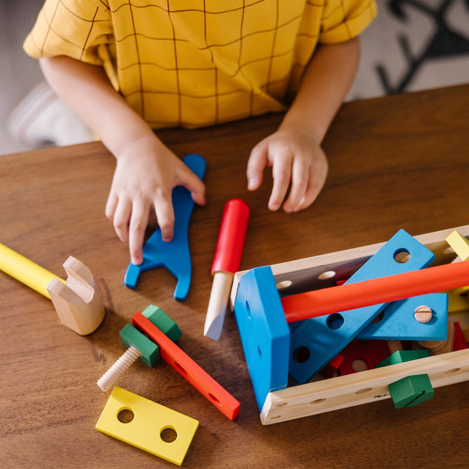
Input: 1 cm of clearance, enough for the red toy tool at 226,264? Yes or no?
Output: no
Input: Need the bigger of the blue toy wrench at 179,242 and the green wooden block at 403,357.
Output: I'd go with the blue toy wrench.
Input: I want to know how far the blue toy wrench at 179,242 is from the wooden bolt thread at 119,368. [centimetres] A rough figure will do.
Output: About 15 cm apart.
